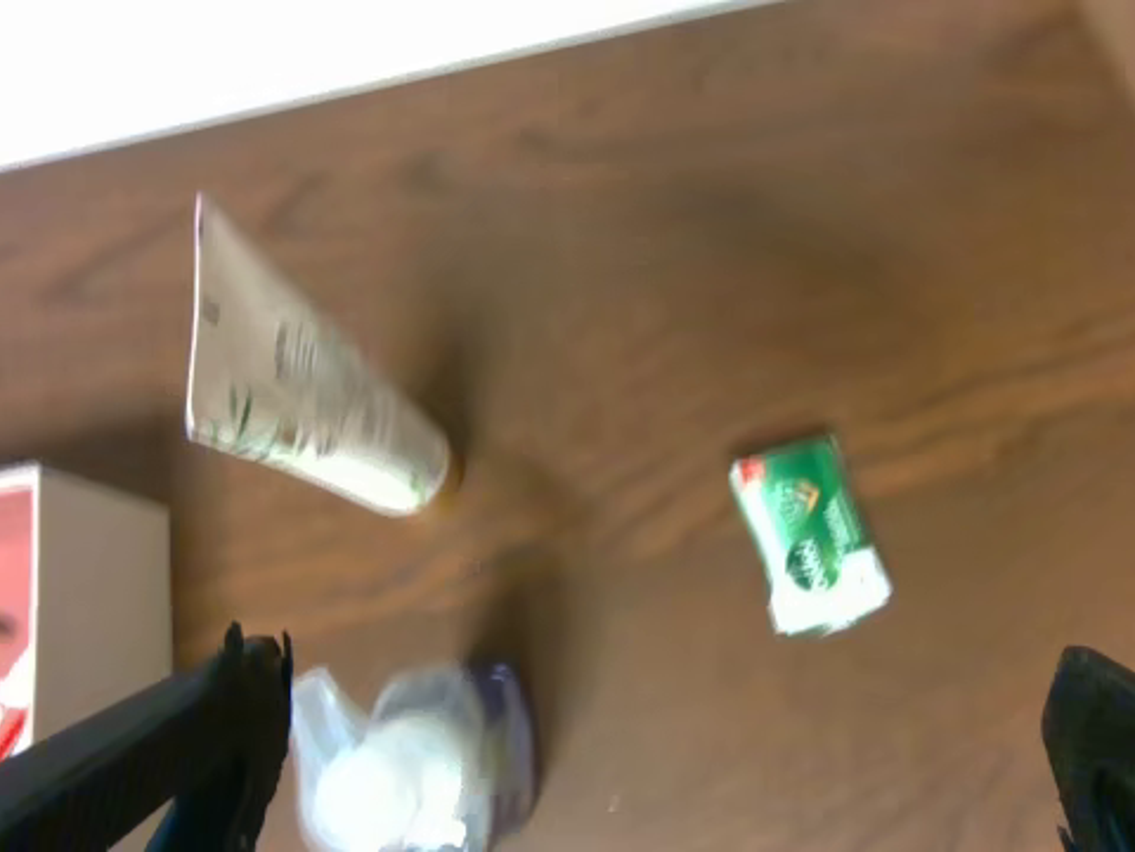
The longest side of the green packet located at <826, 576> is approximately 95 millimetres.
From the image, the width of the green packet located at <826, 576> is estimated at 53 millimetres.
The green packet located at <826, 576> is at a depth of 373 millimetres.
